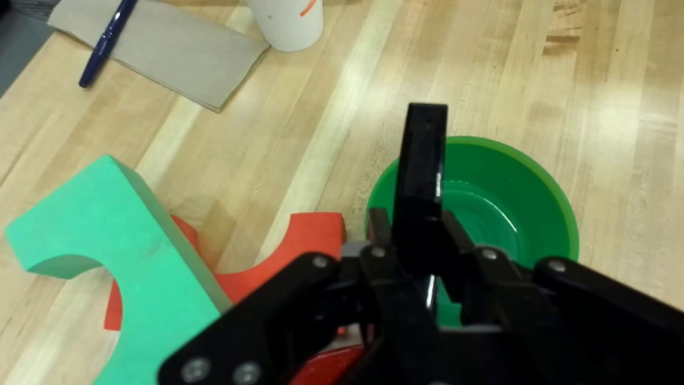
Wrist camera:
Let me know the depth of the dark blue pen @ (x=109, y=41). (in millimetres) It's roughly 387 millimetres from the lens.
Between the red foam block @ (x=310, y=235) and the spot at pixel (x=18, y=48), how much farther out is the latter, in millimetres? It's 1743 millimetres farther away.
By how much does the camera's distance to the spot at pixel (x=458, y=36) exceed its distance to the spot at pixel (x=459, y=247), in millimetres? Something like 218 millimetres.
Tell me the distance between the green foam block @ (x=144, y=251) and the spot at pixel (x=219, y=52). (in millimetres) About 223 millimetres.
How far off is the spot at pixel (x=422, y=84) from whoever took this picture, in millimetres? Approximately 337 millimetres.
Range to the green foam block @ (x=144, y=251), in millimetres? Somewhere near 224 millimetres.
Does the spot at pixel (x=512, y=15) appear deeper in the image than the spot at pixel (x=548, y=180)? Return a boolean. true
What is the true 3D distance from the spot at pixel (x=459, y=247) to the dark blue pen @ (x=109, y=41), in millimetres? Around 407 millimetres.
